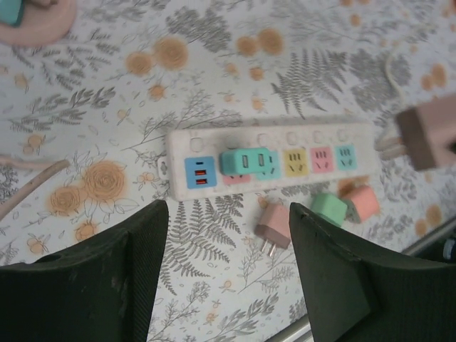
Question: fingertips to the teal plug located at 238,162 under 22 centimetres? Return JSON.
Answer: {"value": true}

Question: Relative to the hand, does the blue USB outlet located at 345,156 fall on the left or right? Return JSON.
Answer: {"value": "right"}

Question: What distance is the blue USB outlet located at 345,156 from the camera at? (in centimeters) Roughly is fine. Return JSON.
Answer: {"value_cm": 39}

